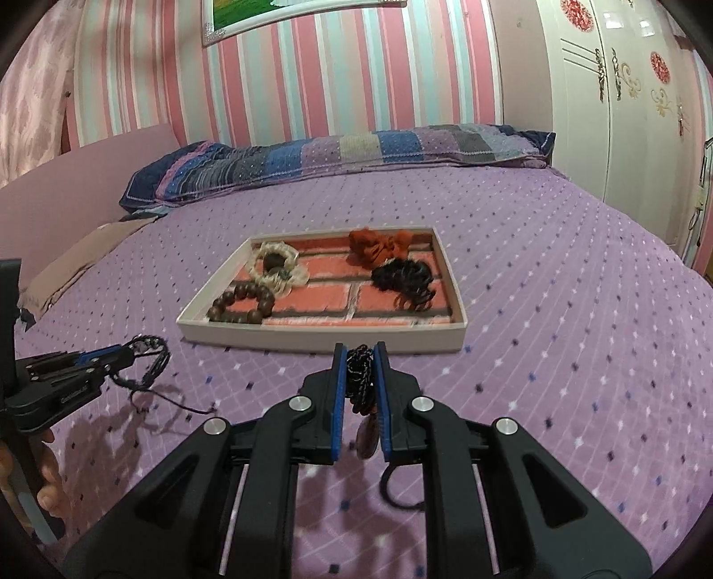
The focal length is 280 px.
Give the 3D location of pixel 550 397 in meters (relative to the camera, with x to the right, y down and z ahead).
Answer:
(0.170, 0.099, 0.181)

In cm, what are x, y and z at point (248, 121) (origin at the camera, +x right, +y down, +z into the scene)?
(-70.8, -107.6, 149.8)

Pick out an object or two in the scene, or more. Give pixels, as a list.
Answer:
- pendant hair tie (360,379)

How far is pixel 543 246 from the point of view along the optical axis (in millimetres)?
402

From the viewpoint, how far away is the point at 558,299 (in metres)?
0.29

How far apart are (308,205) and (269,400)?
0.58 m

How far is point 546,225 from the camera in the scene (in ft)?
1.54

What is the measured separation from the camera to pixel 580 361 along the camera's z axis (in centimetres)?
20.0

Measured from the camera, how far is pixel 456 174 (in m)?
0.85

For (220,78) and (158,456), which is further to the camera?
(220,78)

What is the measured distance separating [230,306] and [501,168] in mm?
1107

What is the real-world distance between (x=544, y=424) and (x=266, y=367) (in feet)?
0.88

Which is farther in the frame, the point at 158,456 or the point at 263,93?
the point at 263,93

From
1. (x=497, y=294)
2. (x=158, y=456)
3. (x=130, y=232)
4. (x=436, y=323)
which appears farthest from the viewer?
(x=130, y=232)

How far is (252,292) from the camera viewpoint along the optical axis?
36.7cm

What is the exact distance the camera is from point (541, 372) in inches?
8.13

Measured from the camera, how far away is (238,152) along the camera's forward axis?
1403mm

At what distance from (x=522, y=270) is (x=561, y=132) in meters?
1.09
